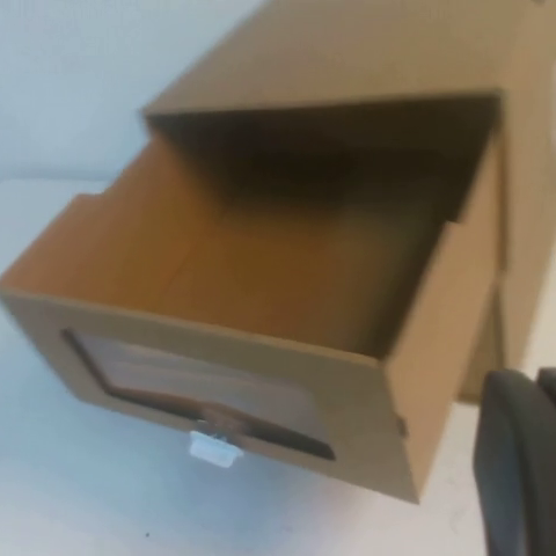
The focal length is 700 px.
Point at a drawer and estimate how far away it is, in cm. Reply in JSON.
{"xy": [285, 301], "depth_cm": 54.7}
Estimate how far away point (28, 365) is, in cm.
80.7
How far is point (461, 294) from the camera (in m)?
0.429
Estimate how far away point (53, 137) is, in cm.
102.0
